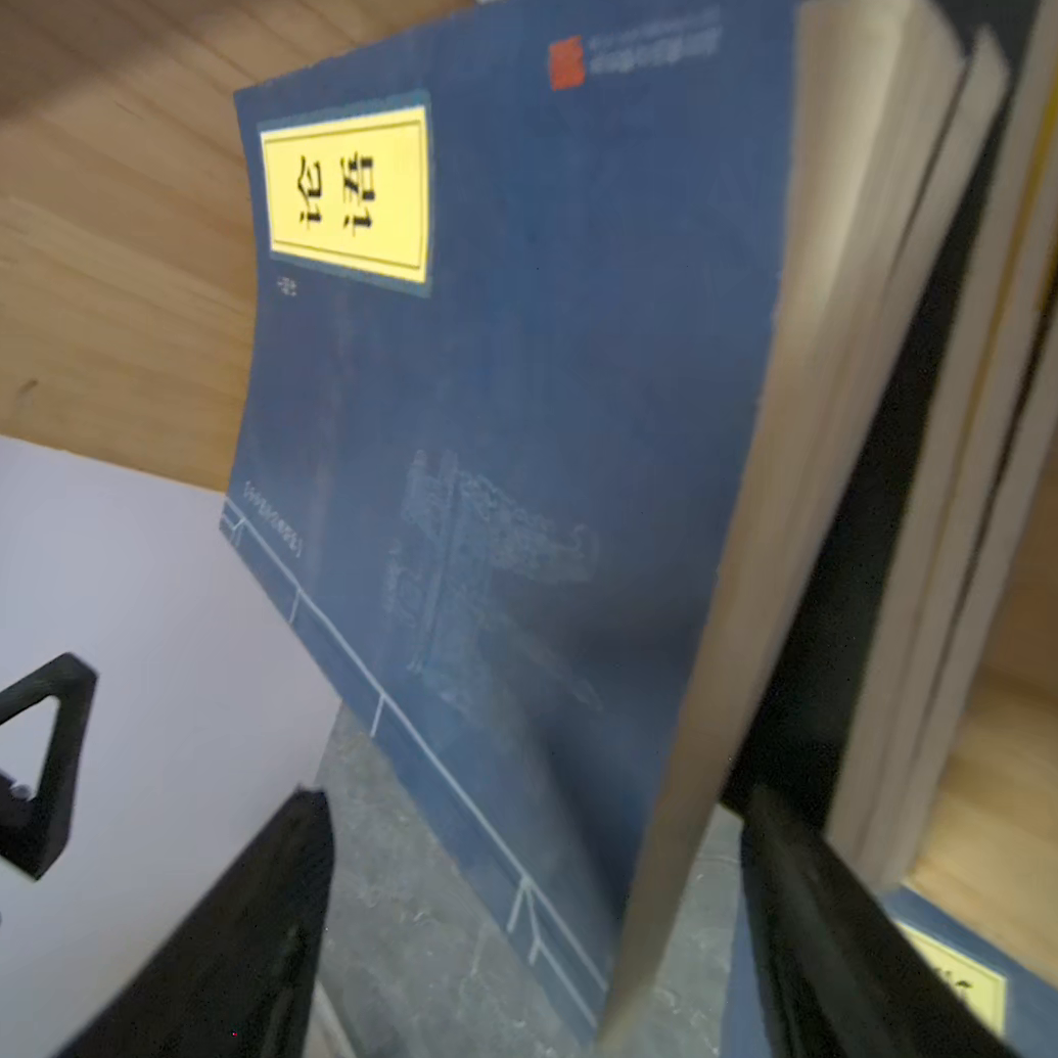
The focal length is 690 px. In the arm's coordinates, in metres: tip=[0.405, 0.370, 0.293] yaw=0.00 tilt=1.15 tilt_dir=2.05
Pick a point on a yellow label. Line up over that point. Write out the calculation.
Yellow label: at (342, 169)
Where the gripper would land: (561, 827)
Error right in the image ~ -0.032 m
Error up in the image ~ 0.123 m
Image right, in the arm's axes = (cos(yaw), sin(yaw)) = (cos(0.00), sin(0.00)) = (1.000, 0.000)
Image up, in the arm's axes = (-sin(yaw), cos(yaw)) = (0.000, 1.000)
Move = error right * image right + error up * image up = -0.032 * (1.000, 0.000) + 0.123 * (0.000, 1.000) = (-0.032, 0.123) m
Target = tip + move = (0.405, 0.370) + (-0.032, 0.123) = (0.373, 0.493) m
Distance to move = sqrt((-0.032)**2 + 0.123**2) = 0.127 m
Lined up to begin with (within 0.02 m)? 0.127 >= 0.02, so no
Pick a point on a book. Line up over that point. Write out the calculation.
Book: at (595, 203)
Where the gripper would land: (561, 827)
Error right in the image ~ 0.034 m
Error up in the image ~ 0.071 m
Image right, in the arm's axes = (cos(yaw), sin(yaw)) = (cos(0.00), sin(0.00)) = (1.000, 0.000)
Image up, in the arm's axes = (-sin(yaw), cos(yaw)) = (0.000, 1.000)
Move = error right * image right + error up * image up = 0.034 * (1.000, 0.000) + 0.071 * (0.000, 1.000) = (0.034, 0.071) m
Target = tip + move = (0.405, 0.370) + (0.034, 0.071) = (0.439, 0.441) m
Distance to move = sqrt(0.034**2 + 0.071**2) = 0.079 m
Lined up to begin with (within 0.02 m)? 0.079 >= 0.02, so no
